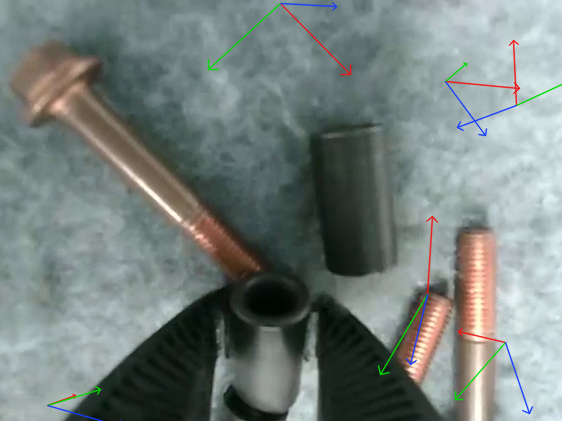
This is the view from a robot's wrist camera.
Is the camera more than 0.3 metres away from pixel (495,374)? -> No.
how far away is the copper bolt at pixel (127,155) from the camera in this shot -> 0.105 metres.
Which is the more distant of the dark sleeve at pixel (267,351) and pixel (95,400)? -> The dark sleeve at pixel (267,351).
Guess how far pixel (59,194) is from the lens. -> 0.114 metres.
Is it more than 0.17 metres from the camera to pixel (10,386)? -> No.
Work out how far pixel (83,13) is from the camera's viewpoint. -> 0.105 metres.
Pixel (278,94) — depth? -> 0.113 metres.
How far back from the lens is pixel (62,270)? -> 0.119 metres.
